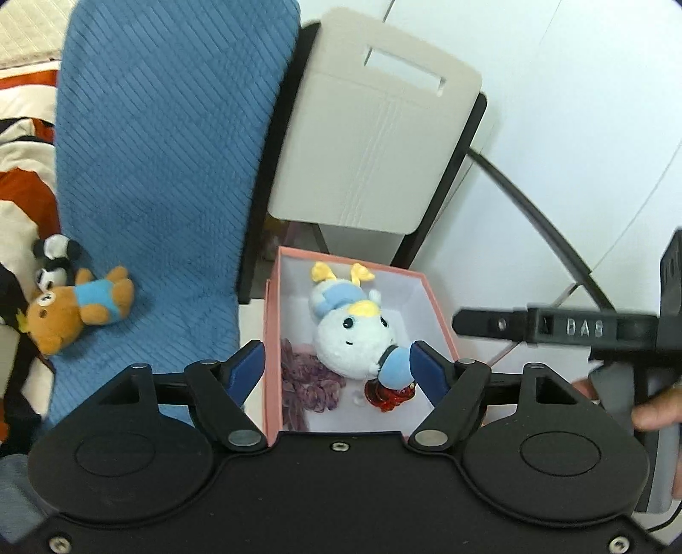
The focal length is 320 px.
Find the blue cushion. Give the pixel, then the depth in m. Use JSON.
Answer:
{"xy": [162, 171], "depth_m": 0.414}

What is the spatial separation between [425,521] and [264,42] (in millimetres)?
456

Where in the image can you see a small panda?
(56,260)

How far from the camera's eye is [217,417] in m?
0.069

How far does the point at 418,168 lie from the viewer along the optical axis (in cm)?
56.3

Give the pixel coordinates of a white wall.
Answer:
(597, 128)

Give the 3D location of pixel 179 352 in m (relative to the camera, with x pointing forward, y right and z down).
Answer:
(0.492, -0.282, 0.130)

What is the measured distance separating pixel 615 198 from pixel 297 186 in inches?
20.71

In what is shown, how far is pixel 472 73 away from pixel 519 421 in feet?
1.887

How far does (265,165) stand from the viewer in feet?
1.493

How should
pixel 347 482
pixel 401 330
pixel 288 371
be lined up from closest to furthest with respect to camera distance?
pixel 347 482 → pixel 288 371 → pixel 401 330

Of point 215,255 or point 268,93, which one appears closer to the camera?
point 268,93

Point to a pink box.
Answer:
(273, 323)

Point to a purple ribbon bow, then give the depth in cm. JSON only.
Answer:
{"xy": [305, 379], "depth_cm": 49.3}

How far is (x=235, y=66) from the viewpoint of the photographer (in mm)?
340

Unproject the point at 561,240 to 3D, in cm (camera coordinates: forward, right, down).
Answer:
(45.9, 37.1, -6.1)

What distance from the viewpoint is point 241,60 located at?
1.102 ft

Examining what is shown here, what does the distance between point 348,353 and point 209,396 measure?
0.400 metres

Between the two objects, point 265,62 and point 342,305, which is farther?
point 342,305

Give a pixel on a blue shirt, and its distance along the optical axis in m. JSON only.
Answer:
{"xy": [94, 292], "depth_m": 0.413}

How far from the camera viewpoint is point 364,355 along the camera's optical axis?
0.458 meters

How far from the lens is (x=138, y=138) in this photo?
14.57 inches

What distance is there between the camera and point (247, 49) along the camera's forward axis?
32.7 centimetres
